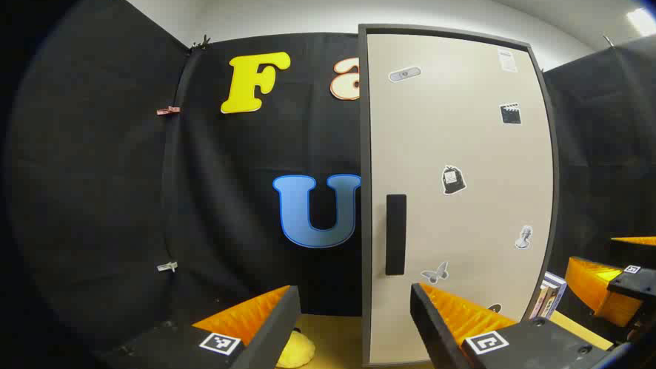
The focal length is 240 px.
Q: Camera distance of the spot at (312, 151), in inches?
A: 33.7 inches.
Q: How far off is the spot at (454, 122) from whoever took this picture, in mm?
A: 341 millimetres.
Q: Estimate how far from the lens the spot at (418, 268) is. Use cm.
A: 35.7 centimetres.
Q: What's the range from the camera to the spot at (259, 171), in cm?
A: 86.1 centimetres.
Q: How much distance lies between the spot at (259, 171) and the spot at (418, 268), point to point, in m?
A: 0.683 metres.
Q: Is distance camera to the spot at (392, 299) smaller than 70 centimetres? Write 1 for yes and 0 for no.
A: 1
